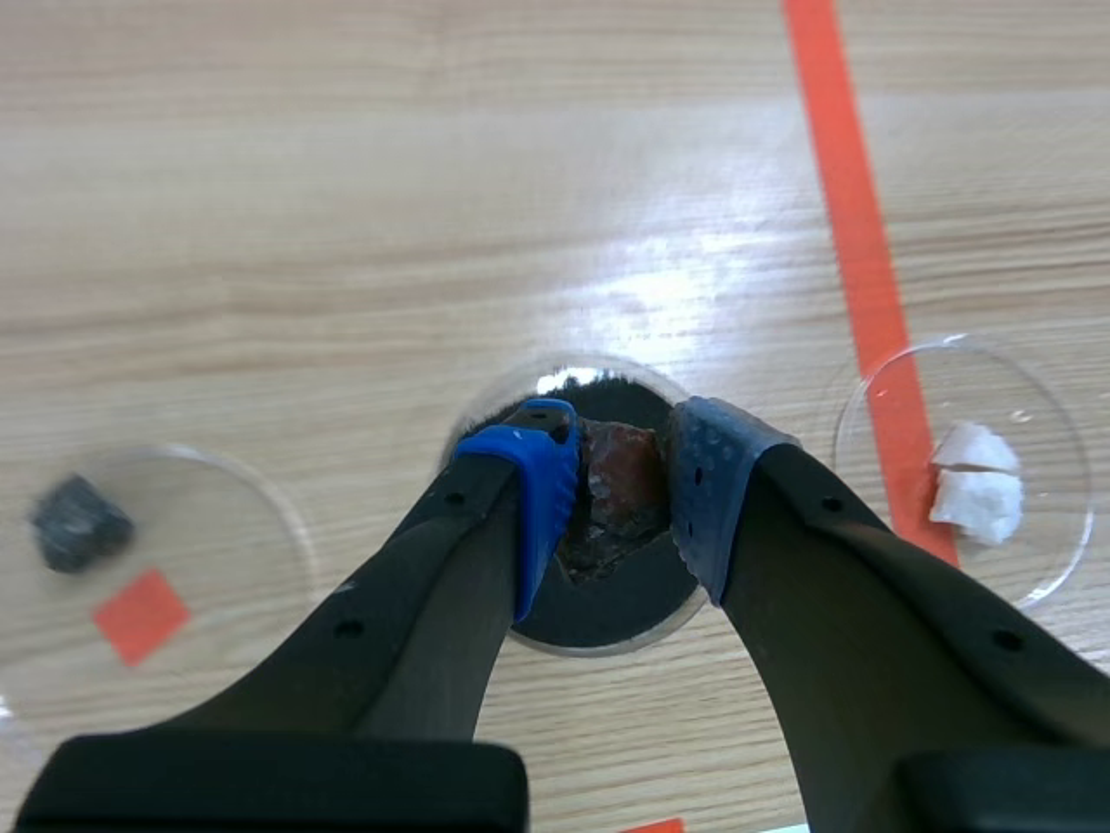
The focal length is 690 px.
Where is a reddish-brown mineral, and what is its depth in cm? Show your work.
Position in the image: (621, 500)
Opposite edges: (608, 570), (633, 425)
Span in the image = sqrt((633 - 608)^2 + (570 - 425)^2) = 147 px
Physical span ≈ 3.3 cm
Distance from the camera = focal length * physical span / span in the image = 690 * 3.3 / 147 = 15.5 cm
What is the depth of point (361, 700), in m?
0.069
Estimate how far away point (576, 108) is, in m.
0.247
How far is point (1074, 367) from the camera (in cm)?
24.6
